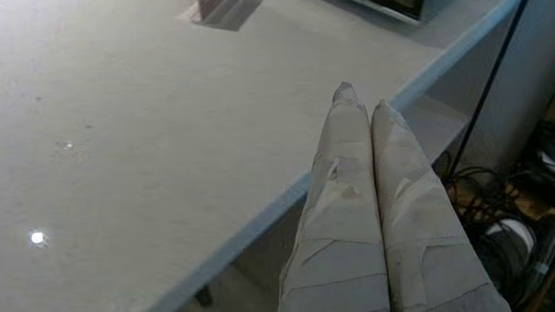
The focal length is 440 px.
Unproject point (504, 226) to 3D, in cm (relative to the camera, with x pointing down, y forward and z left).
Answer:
(17.6, 101.4, -56.2)

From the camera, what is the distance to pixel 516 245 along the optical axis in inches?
39.00

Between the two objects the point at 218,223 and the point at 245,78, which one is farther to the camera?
the point at 245,78

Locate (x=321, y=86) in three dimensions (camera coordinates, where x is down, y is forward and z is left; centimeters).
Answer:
(-9.0, 55.5, -5.7)

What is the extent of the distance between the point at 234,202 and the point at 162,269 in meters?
0.091

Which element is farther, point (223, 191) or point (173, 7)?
point (173, 7)

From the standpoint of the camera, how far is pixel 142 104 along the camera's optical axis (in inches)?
20.38

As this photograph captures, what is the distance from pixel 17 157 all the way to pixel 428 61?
0.510 metres

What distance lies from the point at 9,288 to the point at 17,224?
0.199 ft

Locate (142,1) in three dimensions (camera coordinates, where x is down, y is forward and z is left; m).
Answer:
(-0.225, 0.653, 0.194)

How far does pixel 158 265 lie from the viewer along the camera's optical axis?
1.281 feet

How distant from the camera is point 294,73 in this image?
566mm

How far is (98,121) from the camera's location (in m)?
0.498

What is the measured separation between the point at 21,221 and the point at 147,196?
10.5 centimetres

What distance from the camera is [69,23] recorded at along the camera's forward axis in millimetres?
610

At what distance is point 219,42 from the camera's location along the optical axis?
1.962 ft

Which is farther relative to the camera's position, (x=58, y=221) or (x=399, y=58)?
(x=399, y=58)

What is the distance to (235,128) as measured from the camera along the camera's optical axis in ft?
1.644

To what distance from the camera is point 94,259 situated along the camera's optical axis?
0.393 metres

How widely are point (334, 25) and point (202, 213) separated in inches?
14.30

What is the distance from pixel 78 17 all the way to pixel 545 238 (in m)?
1.077
